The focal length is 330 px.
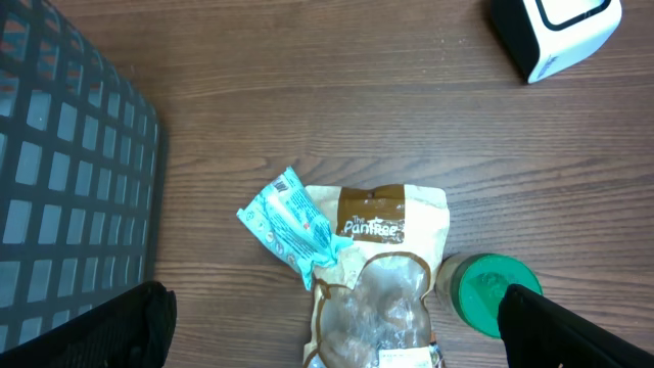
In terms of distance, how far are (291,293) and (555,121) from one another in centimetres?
34.8

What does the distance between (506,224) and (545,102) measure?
0.483 ft

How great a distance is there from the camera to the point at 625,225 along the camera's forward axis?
339 mm

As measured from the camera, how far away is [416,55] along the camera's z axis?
1.303 feet

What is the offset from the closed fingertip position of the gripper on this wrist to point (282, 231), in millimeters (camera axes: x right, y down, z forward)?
(-43, 12, 230)

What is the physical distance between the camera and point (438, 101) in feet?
1.258

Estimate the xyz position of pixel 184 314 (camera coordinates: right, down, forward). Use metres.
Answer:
(-0.158, 0.143, 0.364)

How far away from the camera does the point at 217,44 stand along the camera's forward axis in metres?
0.426

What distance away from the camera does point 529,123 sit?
36.9 cm

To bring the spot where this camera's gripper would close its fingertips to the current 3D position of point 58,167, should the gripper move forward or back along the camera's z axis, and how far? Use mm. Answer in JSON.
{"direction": "forward", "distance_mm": 129}

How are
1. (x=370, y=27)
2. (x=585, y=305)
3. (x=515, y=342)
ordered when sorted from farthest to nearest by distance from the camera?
(x=370, y=27) → (x=585, y=305) → (x=515, y=342)

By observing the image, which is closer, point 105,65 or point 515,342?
point 515,342

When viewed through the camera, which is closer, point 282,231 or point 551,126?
point 282,231

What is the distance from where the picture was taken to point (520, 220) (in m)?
0.350

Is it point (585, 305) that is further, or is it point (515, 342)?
point (585, 305)

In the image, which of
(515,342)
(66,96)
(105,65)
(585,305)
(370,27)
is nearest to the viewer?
(515,342)

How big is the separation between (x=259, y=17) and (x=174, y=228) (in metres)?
0.285

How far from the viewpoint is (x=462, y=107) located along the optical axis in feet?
1.245

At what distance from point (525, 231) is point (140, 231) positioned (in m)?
0.395

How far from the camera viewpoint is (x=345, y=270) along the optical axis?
0.326 m

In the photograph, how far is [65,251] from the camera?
0.230 meters

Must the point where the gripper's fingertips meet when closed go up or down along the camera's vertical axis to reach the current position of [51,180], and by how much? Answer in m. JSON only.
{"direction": "up", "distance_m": 0.037}

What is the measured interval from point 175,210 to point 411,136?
11.29 inches

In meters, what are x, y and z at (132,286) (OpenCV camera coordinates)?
(-0.187, 0.098, 0.315)

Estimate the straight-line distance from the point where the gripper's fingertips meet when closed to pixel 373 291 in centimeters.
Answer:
24.4

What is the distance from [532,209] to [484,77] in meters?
0.159

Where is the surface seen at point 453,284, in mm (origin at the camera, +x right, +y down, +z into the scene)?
(105, 83, 276)
